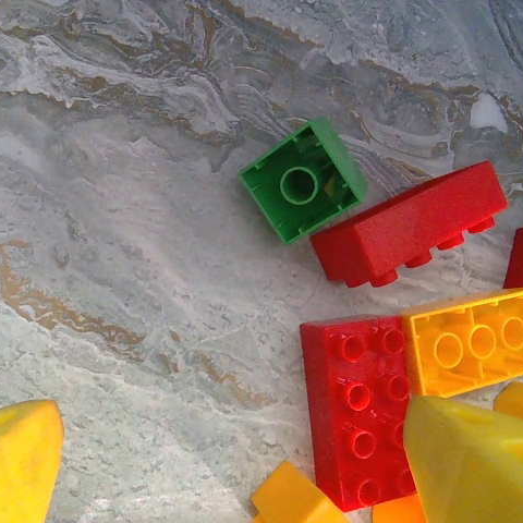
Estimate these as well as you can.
[INFO] finger alignment to the green lego near (x=305, y=182) (centimetres): 2.6 right, then 3.1 up
[INFO] lateral correction for the red lego brick near (x=364, y=250) (centimetres): 4.3 right
[INFO] the orange lego near (x=479, y=340) forward distance from tips along the gripper's axis (centimetres): 6.7
[INFO] left/right shift for the orange lego near (x=479, y=340) (centimetres): 9.6 right
[INFO] the red lego brick near (x=364, y=250) up/down offset (gripper frame) (centimetres): 1.5 up
